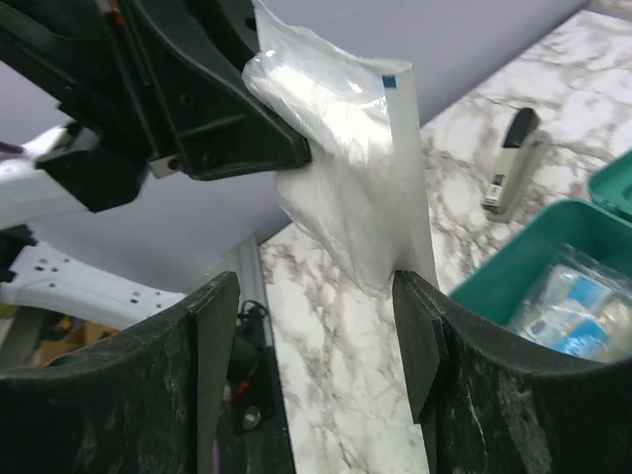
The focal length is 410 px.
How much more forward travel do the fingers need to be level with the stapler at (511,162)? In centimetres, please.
roughly 30.1 cm
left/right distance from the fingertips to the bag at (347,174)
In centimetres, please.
right by 1.1 cm
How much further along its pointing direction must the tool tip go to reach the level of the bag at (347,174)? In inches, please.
roughly 0.6 in
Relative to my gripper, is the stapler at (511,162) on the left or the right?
right
